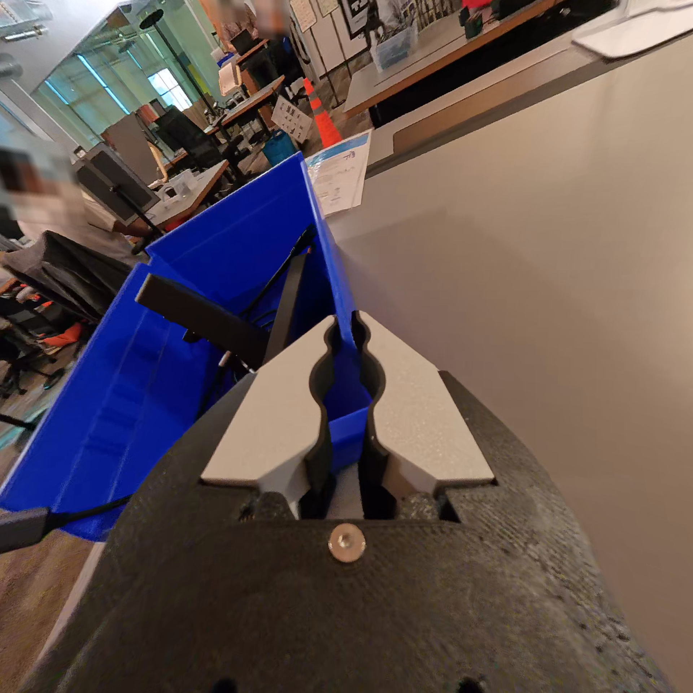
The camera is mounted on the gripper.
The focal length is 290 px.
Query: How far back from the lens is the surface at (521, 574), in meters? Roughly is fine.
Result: 0.05 m
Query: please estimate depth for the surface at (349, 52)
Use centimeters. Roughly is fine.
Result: 454 cm
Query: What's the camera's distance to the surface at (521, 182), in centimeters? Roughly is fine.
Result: 28 cm
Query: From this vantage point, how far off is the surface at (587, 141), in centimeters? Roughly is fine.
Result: 28 cm
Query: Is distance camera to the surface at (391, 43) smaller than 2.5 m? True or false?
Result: true
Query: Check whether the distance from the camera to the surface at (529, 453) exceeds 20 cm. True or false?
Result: false
